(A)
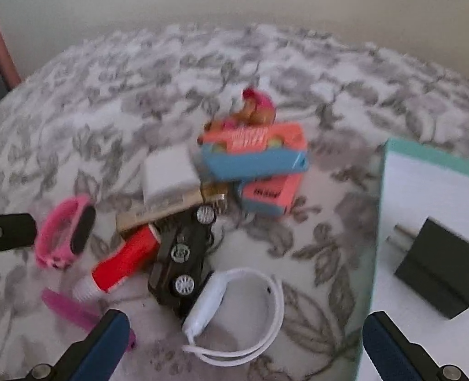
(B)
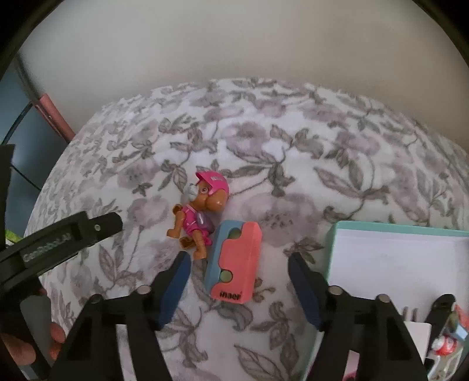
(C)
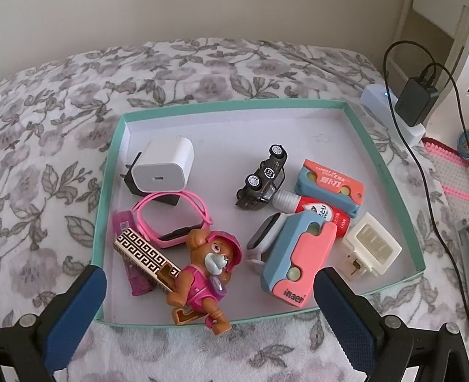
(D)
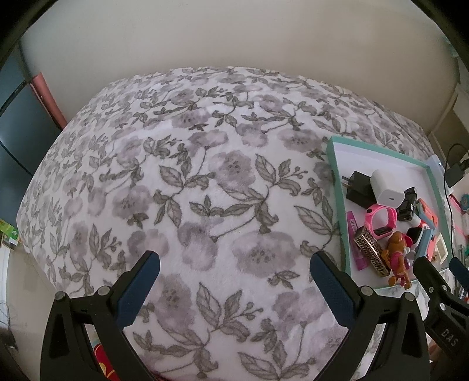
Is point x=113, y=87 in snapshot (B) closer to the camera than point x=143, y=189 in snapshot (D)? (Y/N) N
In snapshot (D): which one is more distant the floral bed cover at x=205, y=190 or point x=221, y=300 floral bed cover at x=205, y=190
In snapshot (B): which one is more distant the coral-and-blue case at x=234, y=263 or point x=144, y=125 point x=144, y=125
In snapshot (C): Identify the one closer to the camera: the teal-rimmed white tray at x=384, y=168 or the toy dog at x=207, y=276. toy dog
